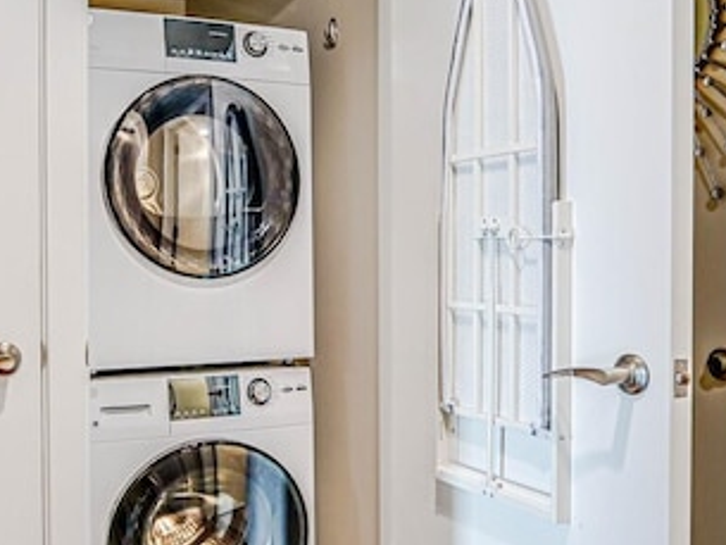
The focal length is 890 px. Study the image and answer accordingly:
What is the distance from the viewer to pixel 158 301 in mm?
2103

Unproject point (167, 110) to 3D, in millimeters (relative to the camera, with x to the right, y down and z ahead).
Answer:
(-479, -395, 2132)

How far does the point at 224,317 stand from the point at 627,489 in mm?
1066

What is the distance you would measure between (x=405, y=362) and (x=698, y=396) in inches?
24.0

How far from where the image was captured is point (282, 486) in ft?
7.32

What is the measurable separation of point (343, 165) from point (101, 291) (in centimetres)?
81

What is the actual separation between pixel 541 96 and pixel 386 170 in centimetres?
66

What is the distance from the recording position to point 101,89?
203cm

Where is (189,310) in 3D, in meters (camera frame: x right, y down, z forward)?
(-0.43, 0.09, 2.14)

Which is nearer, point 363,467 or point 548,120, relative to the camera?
point 548,120

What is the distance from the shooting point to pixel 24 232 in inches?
65.6

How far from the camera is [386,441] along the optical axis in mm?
2200

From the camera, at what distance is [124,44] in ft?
6.79

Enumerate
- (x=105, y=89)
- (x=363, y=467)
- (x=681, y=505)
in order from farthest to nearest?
1. (x=363, y=467)
2. (x=105, y=89)
3. (x=681, y=505)

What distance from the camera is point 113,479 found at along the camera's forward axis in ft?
6.59

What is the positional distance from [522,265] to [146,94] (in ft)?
3.29

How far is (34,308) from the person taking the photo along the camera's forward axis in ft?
5.50

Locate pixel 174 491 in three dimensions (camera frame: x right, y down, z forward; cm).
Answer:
(-46, 53, 210)

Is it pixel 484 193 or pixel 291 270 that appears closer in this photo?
pixel 484 193

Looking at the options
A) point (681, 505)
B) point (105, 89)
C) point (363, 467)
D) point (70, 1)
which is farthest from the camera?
point (363, 467)

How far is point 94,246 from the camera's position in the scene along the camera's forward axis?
2020 millimetres

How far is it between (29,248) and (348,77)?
113cm

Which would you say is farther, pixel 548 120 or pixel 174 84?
pixel 174 84
